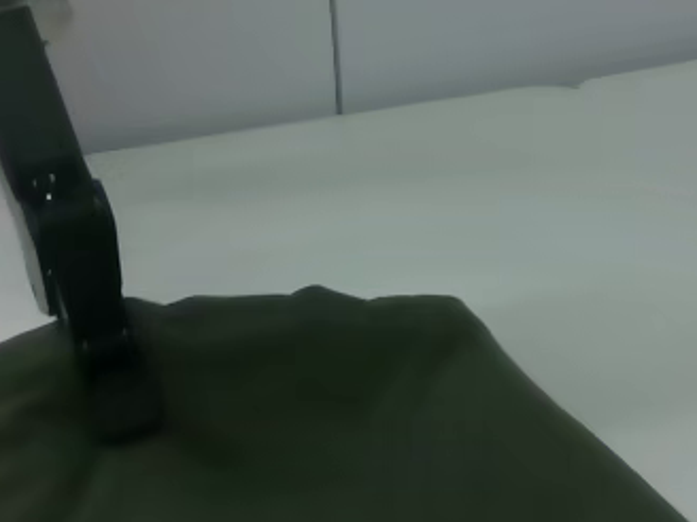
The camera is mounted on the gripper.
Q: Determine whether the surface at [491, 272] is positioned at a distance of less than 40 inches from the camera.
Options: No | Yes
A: Yes
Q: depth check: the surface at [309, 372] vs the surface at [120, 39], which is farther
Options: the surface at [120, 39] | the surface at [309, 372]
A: the surface at [120, 39]
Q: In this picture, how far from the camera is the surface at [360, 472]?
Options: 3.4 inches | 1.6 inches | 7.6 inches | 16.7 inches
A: 16.7 inches
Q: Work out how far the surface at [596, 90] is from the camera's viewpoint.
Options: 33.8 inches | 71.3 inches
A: 33.8 inches
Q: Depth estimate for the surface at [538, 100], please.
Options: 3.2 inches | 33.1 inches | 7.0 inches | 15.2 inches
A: 33.1 inches
